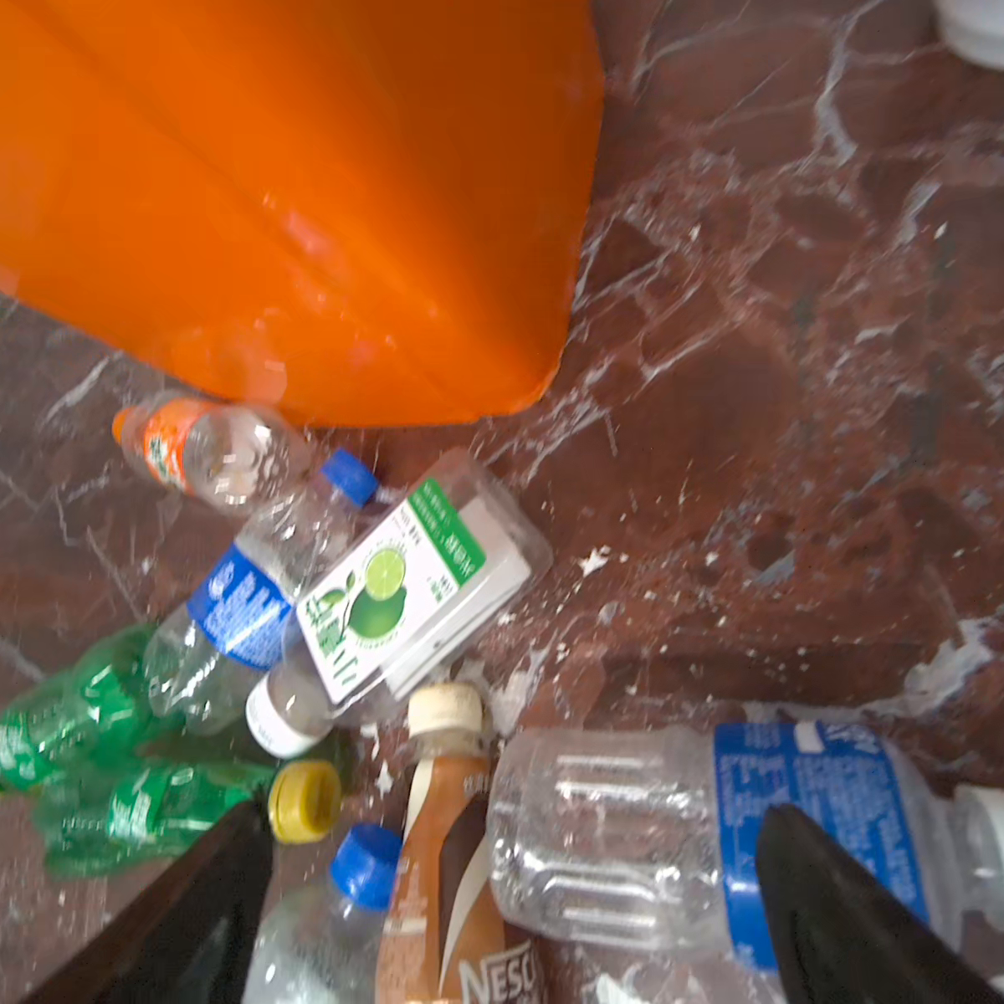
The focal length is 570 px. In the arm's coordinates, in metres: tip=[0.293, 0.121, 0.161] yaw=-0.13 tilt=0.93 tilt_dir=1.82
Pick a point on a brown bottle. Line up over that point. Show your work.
Brown bottle: at (457, 956)
Going straight down, the gripper lands at: (641, 786)
Error right in the image: about -0.068 m
Error up in the image: about -0.050 m
Image right, in the arm's axes = (cos(yaw), sin(yaw)) = (cos(-0.13), sin(-0.13)) = (0.992, -0.130)
Image up, in the arm's axes = (-sin(yaw), cos(yaw)) = (0.130, 0.992)
Move = error right * image right + error up * image up = -0.068 * (0.992, -0.130) + (-0.050) * (0.130, 0.992) = (-0.074, -0.041) m
Target = tip + move = (0.293, 0.121) + (-0.074, -0.041) = (0.219, 0.080) m
Distance to move = sqrt((-0.074)^2 + (-0.041)^2) = 0.085 m
Lined up to begin with (within 0.02 m)? 0.085 >= 0.02, so no
